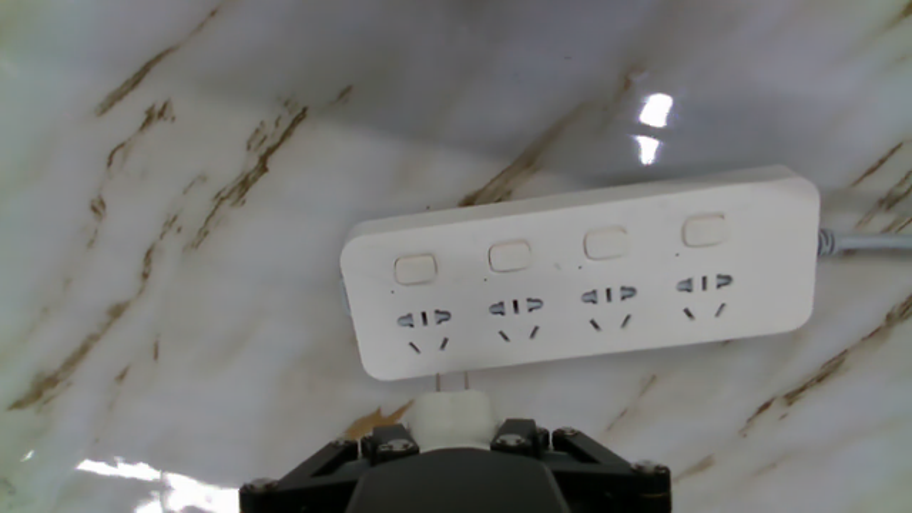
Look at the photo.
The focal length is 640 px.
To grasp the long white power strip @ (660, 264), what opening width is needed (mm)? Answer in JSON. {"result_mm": 76}
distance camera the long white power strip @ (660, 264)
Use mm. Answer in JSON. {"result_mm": 285}
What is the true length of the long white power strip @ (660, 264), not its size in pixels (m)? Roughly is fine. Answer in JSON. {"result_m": 0.21}
